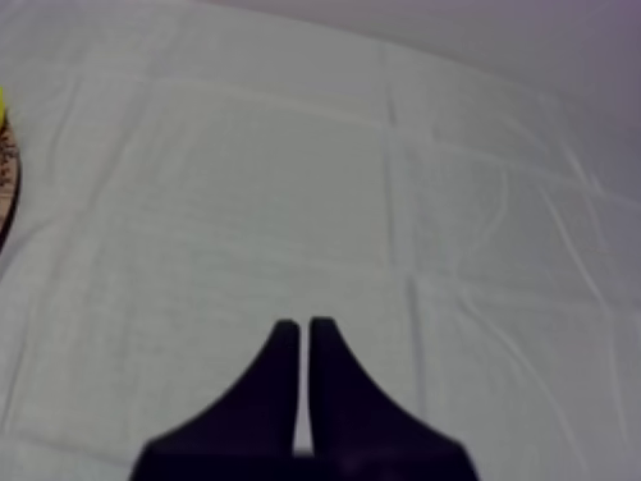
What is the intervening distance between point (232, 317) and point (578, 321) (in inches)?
10.72

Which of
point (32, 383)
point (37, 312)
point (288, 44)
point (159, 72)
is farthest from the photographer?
point (288, 44)

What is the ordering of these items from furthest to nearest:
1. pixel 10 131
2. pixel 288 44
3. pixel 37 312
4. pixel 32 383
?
pixel 288 44
pixel 10 131
pixel 37 312
pixel 32 383

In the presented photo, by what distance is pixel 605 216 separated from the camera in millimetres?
472

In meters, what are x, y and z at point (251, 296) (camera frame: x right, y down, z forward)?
(-0.044, 0.035, 0.313)

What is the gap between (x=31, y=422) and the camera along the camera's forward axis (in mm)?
222

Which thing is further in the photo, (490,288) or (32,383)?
(490,288)

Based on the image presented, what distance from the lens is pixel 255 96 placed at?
1.514 ft

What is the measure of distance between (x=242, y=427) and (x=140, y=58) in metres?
0.49

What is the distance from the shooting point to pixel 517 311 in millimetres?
355

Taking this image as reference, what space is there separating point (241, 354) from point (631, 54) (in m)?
0.67

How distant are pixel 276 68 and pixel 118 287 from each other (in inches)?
12.11

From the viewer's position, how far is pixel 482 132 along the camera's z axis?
0.51 m

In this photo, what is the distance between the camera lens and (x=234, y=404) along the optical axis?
7.0 centimetres

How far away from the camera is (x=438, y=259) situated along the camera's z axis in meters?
0.37

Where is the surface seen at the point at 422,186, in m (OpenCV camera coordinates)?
(0.089, -0.048, 0.427)

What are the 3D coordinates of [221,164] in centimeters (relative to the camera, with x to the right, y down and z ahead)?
(-7.9, -6.1, 39.0)

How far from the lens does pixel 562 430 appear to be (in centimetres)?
29.2

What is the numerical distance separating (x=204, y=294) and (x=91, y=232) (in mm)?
96

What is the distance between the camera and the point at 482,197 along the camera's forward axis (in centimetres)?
43.7

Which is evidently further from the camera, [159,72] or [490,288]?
[159,72]

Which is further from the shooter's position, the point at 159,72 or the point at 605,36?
the point at 605,36

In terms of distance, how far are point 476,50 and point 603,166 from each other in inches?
8.83
